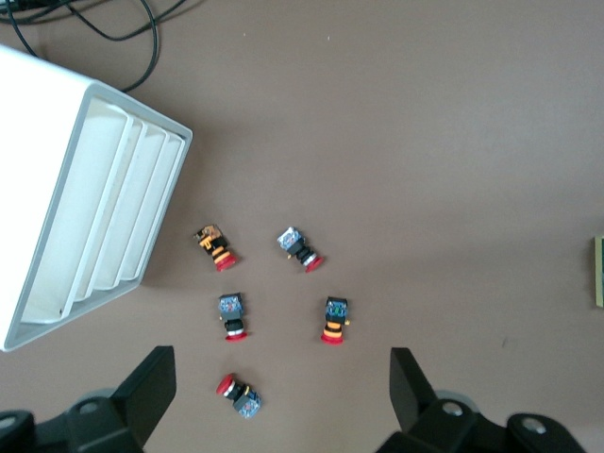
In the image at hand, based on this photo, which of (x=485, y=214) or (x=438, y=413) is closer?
(x=438, y=413)

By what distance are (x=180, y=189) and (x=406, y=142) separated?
0.393 m

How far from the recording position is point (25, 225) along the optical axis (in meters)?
0.354

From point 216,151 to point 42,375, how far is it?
1.718 feet

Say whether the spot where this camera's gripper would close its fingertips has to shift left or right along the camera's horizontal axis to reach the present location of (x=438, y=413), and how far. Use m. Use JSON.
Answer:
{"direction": "right", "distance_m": 0.048}

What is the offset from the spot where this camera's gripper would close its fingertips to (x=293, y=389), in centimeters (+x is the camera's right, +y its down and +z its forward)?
(-1.1, 22.4, 49.3)

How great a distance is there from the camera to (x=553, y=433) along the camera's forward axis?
0.093 meters

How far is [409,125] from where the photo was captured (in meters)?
0.612

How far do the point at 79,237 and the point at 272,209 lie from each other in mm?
294

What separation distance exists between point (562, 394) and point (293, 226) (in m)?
0.566

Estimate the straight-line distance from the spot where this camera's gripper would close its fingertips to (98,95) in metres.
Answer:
0.336

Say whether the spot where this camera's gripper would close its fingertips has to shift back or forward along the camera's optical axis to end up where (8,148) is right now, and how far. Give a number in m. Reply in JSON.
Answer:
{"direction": "forward", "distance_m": 0.183}

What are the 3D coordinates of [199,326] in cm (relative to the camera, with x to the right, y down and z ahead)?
(-18.8, 17.1, 65.2)

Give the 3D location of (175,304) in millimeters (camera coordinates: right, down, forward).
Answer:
(-231, 131, 650)

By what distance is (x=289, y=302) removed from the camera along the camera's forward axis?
64.4 centimetres

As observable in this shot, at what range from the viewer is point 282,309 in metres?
0.645

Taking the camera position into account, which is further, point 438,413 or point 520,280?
point 520,280

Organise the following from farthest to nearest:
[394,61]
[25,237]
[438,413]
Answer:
[394,61]
[25,237]
[438,413]

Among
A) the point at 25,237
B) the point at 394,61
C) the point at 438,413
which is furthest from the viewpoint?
the point at 394,61

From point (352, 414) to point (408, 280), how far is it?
0.265 metres

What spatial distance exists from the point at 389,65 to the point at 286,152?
0.223 m

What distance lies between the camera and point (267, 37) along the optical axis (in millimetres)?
606

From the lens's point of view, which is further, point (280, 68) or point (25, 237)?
point (280, 68)

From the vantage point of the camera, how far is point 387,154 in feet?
2.024

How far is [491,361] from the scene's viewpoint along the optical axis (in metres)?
0.644

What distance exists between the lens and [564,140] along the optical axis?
1.991 feet

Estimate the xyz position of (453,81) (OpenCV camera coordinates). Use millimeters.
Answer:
(247, -247, 603)
